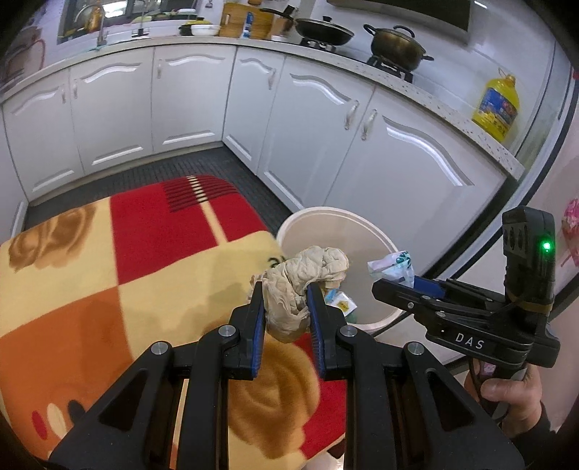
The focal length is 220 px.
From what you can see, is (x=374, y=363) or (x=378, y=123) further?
(x=378, y=123)

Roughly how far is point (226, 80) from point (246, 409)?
55.69 inches

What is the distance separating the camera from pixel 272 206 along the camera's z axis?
109.5 centimetres

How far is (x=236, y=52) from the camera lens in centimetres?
91.0

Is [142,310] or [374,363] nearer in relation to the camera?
[374,363]

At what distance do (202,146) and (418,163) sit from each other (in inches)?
49.67

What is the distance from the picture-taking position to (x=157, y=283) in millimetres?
195

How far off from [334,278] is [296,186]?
86.0 cm

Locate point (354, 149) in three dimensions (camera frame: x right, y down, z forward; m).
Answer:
(0.219, -0.281, 0.661)

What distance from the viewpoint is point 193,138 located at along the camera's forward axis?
1200 millimetres

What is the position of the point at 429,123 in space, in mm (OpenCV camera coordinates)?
(371, -295, 436)

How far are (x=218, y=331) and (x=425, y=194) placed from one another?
2.055ft

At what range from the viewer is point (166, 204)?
0.27 m

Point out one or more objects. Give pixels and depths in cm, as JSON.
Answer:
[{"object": "patterned blanket", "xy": [108, 271], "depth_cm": 18.3}, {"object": "crumpled brown paper", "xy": [304, 285], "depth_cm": 12.0}]

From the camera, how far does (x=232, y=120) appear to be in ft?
3.88

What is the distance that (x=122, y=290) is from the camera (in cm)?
17.6

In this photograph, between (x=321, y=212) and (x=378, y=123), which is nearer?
(x=321, y=212)

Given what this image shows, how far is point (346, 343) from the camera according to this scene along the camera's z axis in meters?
0.07
